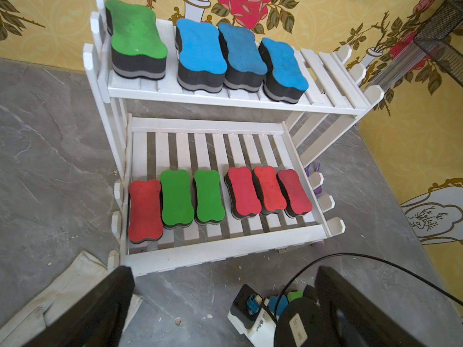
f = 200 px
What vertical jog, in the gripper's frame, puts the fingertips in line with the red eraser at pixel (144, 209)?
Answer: 57 millimeters down
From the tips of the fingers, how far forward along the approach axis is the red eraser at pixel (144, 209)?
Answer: 122 millimeters
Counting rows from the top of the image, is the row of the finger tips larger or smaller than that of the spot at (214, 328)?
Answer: smaller
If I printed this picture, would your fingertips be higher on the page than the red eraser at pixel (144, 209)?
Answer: no
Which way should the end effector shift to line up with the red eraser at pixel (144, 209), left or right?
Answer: left
